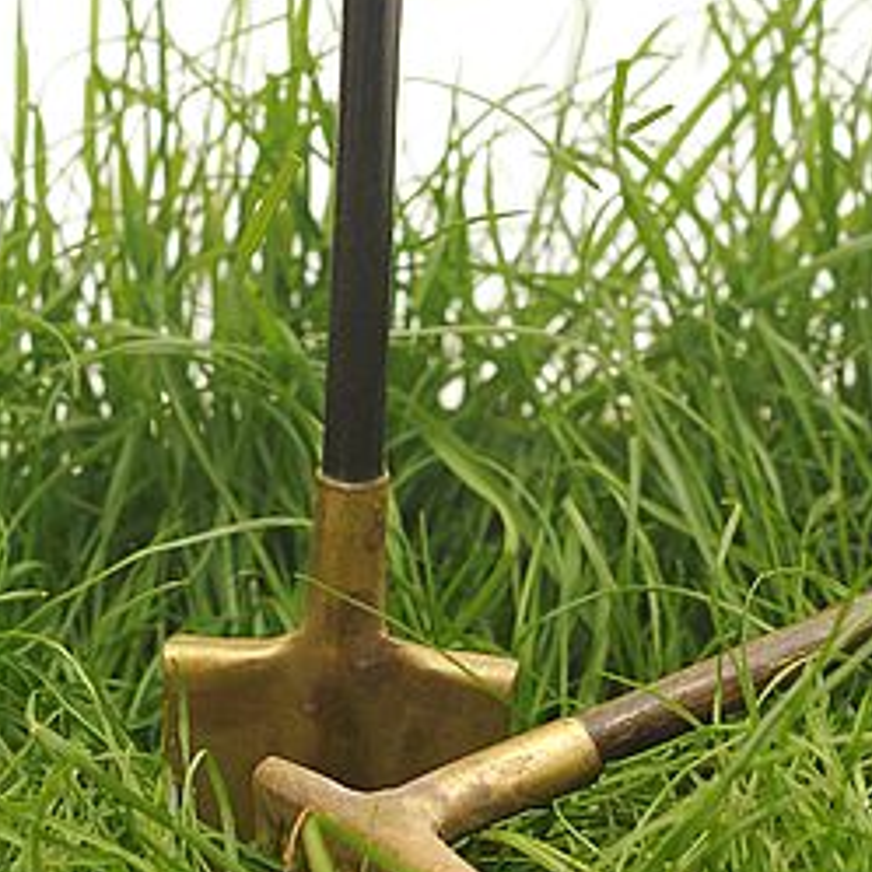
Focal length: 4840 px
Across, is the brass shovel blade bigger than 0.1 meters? No
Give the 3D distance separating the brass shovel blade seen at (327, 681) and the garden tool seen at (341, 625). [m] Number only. 0.010
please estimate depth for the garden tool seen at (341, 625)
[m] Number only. 0.841
